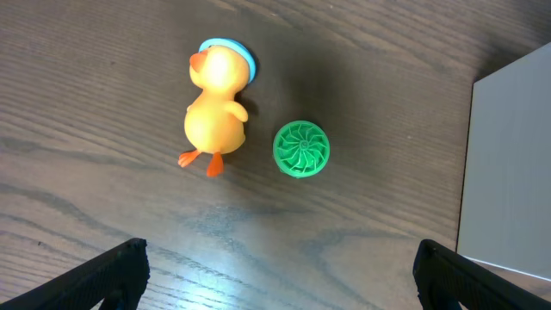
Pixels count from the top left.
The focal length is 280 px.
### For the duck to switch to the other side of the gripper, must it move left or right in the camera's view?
Right

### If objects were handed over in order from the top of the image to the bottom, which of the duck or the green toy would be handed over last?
The green toy

